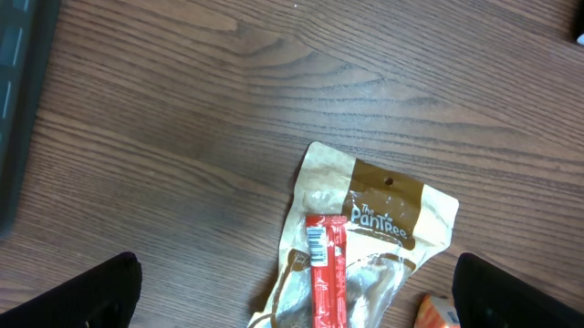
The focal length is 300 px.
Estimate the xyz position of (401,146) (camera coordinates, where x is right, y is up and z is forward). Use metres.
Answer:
(0.098, 0.017, 0.268)

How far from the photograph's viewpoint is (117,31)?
23.9cm

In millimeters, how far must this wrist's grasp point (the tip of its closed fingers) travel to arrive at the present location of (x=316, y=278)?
164

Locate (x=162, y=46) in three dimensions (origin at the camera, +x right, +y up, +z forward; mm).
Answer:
(-108, 99, 243)

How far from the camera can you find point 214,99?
0.252m

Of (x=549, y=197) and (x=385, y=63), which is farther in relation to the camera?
(x=549, y=197)

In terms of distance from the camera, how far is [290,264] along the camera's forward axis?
0.267 meters

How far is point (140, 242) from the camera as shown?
0.269m

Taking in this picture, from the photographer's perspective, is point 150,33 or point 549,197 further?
point 549,197

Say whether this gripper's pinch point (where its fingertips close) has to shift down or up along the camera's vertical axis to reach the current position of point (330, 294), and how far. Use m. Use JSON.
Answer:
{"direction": "down", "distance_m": 0.074}

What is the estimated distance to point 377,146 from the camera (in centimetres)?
26.7

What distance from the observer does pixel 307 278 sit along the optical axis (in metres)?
0.262

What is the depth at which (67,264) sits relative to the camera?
269 mm

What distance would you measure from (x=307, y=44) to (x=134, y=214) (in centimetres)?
21.4

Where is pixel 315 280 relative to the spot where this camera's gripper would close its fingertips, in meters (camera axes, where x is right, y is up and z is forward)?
(0.019, -0.062, 0.151)

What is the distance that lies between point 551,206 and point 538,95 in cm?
11.0

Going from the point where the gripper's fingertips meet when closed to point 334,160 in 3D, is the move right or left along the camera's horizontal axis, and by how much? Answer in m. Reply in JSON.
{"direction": "right", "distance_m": 0.037}

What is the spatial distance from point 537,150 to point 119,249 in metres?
0.400

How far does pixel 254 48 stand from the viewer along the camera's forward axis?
0.248 meters

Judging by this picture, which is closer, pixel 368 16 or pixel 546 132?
pixel 368 16

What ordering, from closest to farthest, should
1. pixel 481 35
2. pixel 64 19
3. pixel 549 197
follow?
pixel 64 19
pixel 481 35
pixel 549 197

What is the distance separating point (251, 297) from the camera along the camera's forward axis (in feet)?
0.929

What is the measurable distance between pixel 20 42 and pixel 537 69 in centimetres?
40.6

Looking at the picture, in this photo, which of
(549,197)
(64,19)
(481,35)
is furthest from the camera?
(549,197)

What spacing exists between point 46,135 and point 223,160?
150 mm

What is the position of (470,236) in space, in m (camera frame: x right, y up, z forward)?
(0.173, -0.069, 0.287)

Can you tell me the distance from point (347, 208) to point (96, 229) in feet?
0.736
